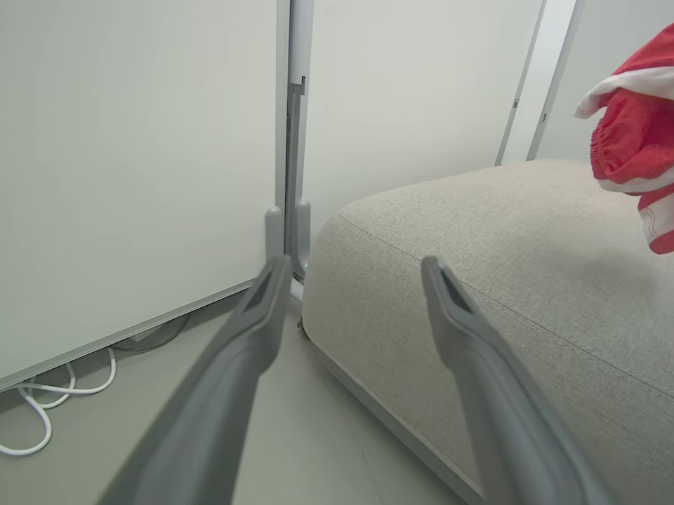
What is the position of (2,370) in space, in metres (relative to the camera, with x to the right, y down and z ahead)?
(-0.486, 0.172, 0.518)

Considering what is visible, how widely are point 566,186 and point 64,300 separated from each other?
0.858m

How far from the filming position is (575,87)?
3.717 ft

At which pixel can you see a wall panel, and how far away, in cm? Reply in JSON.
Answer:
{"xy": [94, 175], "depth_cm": 49.7}

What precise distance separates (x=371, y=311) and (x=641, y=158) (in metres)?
0.315

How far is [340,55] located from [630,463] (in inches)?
29.64

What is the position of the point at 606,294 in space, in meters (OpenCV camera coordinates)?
(0.265, 0.042, 0.312)

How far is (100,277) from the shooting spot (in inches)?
22.05

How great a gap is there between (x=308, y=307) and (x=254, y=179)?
284 mm

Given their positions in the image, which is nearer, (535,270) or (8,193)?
(535,270)

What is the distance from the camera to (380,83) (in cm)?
78.2

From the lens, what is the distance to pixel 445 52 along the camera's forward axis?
88.0 centimetres

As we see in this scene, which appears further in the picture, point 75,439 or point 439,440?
point 75,439

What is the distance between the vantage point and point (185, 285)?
67.4 centimetres

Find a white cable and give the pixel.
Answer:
[37,414]

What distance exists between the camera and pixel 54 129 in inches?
17.53

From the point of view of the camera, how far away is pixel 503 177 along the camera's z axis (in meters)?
0.637

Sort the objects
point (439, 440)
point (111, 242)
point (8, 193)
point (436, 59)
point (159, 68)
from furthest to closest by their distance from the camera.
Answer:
point (436, 59) > point (111, 242) > point (159, 68) > point (8, 193) > point (439, 440)

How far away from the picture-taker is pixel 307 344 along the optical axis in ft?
2.377
